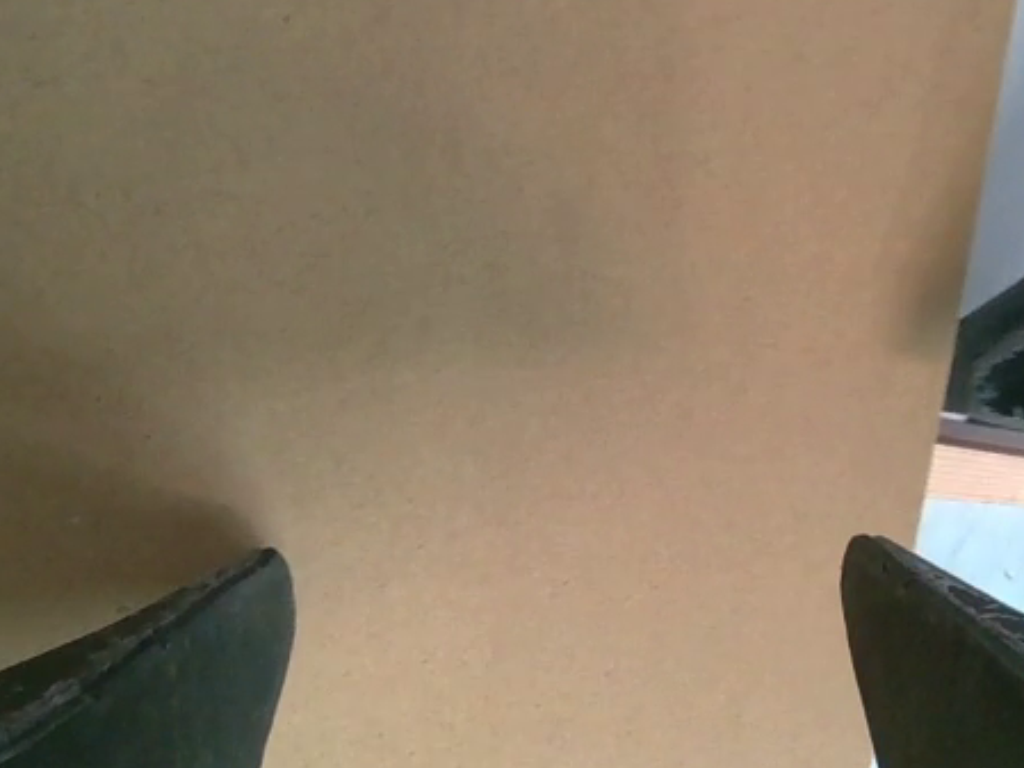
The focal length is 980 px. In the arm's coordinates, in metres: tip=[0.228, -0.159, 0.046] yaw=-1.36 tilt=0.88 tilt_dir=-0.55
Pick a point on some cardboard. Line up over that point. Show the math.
Cardboard: pixel (377, 233)
Spot straight below the gripper: (446, 509)
Error right in the picture ≈ -0.009 m
Error up in the picture ≈ 0.047 m
Picture right, in the arm's axes = (cos(yaw), sin(yaw)) = (cos(-1.36), sin(-1.36)) = (0.209, -0.978)
Picture up, in the arm's axes = (-sin(yaw), cos(yaw)) = (0.978, 0.209)
Move = error right · picture right + error up · picture up = -0.009 · (0.209, -0.978) + 0.047 · (0.978, 0.209) = (0.044, 0.019) m
Goal = tip + move = (0.228, -0.159) + (0.044, 0.019) = (0.272, -0.140) m
Length of the move = √(0.044² + 0.019²) = 0.048 m
Lined up before moving (within 0.02 m)? 0.048 ≥ 0.02, so no
